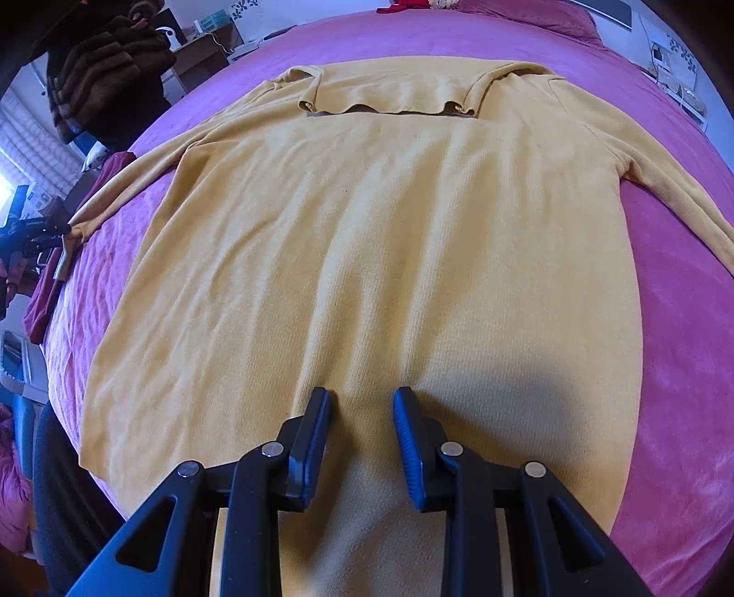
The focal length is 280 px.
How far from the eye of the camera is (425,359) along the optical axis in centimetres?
12.1

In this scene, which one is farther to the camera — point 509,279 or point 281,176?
point 281,176

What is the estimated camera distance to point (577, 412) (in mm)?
97

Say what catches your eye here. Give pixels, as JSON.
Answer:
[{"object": "pink bedspread", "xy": [679, 368]}]

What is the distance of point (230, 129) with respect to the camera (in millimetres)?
233

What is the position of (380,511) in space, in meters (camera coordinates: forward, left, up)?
(0.100, -0.008, -0.080)

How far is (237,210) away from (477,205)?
16.4 cm

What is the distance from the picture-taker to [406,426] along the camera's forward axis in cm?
9.3

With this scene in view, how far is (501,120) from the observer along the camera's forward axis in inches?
6.90

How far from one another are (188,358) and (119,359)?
0.081 meters

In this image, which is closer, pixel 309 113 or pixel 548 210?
pixel 548 210

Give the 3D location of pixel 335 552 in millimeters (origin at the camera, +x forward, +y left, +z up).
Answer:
(94, 12, -103)

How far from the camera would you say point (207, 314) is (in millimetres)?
152

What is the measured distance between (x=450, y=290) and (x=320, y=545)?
13.4 cm

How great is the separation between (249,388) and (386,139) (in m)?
0.196

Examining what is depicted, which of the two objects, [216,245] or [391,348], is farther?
[216,245]

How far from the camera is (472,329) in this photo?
0.121 metres

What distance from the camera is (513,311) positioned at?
0.120m
